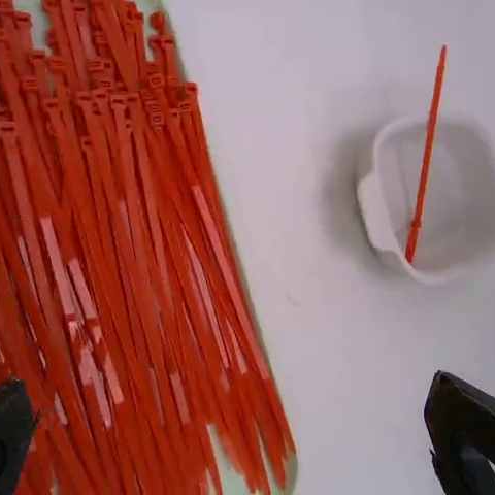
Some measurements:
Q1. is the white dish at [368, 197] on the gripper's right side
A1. yes

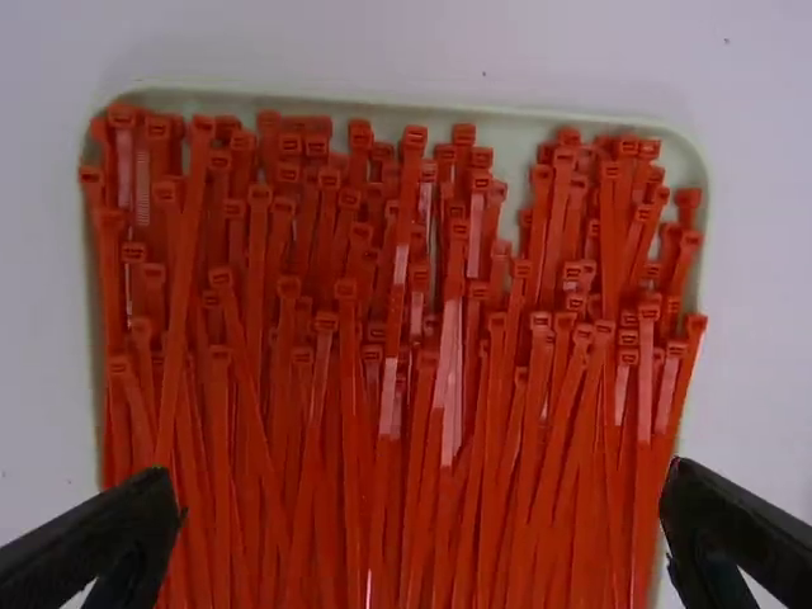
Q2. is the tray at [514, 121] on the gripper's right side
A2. yes

